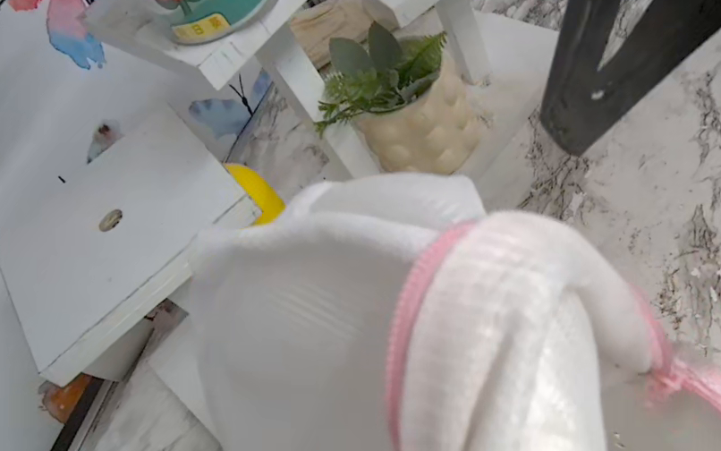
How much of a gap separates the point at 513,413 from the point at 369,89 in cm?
43.1

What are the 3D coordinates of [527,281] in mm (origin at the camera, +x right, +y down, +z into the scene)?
(23, 7, 80)

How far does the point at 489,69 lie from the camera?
0.613 meters

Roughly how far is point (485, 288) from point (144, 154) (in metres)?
0.440

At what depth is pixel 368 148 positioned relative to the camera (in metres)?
0.551

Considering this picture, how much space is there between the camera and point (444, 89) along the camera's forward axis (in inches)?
19.96

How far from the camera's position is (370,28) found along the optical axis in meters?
0.532

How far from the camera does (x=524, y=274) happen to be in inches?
3.19

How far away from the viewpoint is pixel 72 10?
655 millimetres

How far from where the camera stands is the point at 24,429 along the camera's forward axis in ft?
1.988

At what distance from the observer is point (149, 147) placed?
19.28 inches

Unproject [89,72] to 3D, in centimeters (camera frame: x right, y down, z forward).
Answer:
(-23.4, -12.6, 66.3)

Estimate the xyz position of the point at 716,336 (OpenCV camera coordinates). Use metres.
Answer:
(0.245, 0.072, 0.368)

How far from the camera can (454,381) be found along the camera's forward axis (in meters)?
0.077
